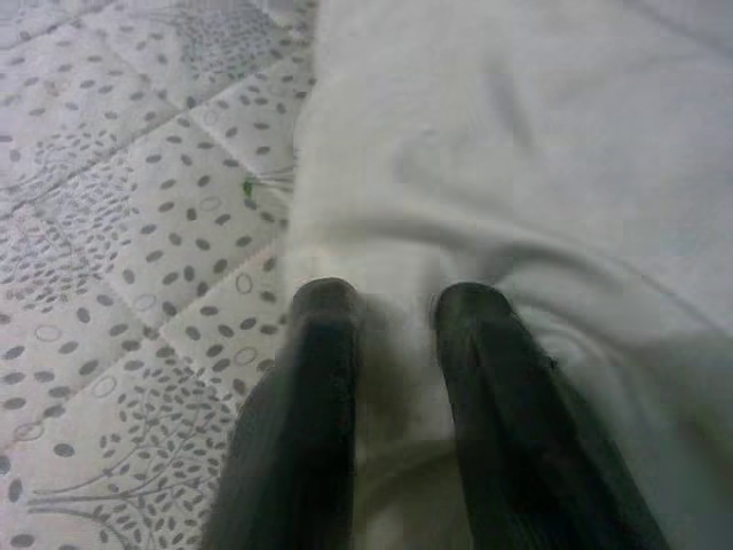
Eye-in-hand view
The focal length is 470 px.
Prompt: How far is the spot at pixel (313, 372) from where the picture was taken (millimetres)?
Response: Relative to the camera, the spot at pixel (313, 372) sits at a depth of 65 mm.

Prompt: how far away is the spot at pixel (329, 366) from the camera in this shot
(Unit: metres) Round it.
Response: From where the picture was taken, the spot at pixel (329, 366) is about 0.07 m away.

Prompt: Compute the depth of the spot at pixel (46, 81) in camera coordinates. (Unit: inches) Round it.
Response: The spot at pixel (46, 81) sits 11 in from the camera.

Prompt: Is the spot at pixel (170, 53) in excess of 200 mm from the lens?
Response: yes

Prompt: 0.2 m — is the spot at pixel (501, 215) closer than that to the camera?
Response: yes

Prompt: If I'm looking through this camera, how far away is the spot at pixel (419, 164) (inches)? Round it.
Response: From where the picture was taken, the spot at pixel (419, 164) is about 4 in away.

